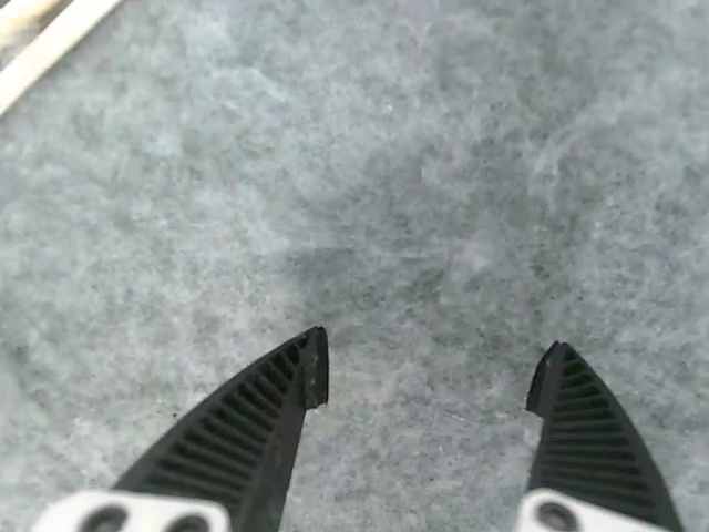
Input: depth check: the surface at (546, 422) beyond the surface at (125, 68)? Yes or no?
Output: No
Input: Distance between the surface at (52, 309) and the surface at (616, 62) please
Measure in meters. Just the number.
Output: 0.149
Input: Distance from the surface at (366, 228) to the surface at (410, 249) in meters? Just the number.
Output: 0.012
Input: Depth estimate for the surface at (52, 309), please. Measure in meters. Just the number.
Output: 0.127
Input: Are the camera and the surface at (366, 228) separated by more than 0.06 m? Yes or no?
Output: Yes
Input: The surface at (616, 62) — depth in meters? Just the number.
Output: 0.114
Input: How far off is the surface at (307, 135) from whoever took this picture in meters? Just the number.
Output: 0.119
